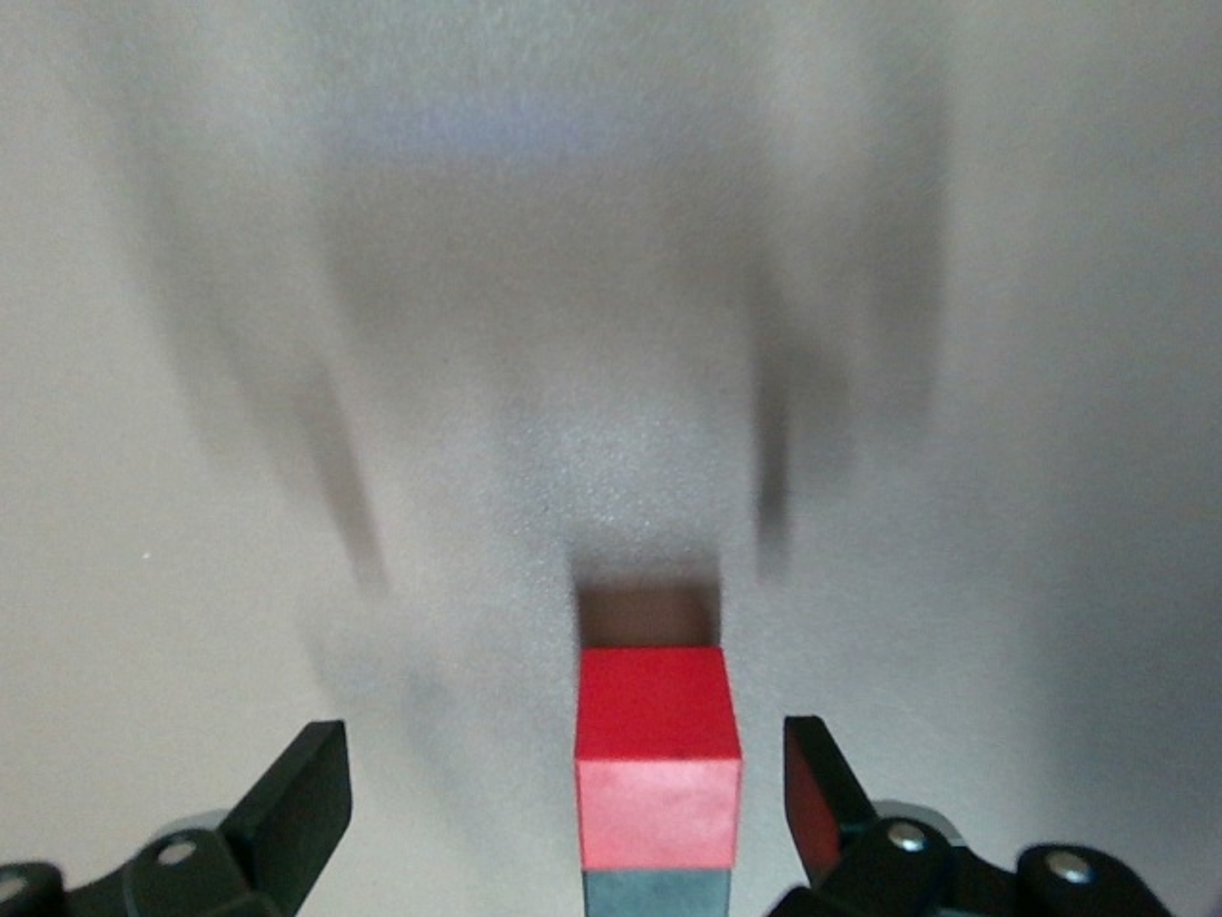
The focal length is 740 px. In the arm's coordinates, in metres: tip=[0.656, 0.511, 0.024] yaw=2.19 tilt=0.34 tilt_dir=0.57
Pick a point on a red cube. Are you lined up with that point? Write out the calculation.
Red cube: pixel (655, 784)
Going straight down, the gripper lands at: (566, 730)
Gap right in the picture ≈ 0.019 m
Gap up in the picture ≈ 0.001 m
Picture right, in the arm's axes = (cos(yaw), sin(yaw)) = (cos(2.19), sin(2.19)) = (-0.580, 0.814)
Picture up, in the arm's axes = (-sin(yaw), cos(yaw)) = (-0.814, -0.580)
Move = gap right · picture right + gap up · picture up = 0.019 · (-0.580, 0.814) + 0.001 · (-0.814, -0.580) = (-0.012, 0.015) m
Goal = tip + move = (0.656, 0.511) + (-0.012, 0.015) = (0.644, 0.526) m
Distance to move = √((-0.012)² + 0.015²) = 0.019 m
Lined up (within 0.02 m)? 0.019 < 0.02, so yes
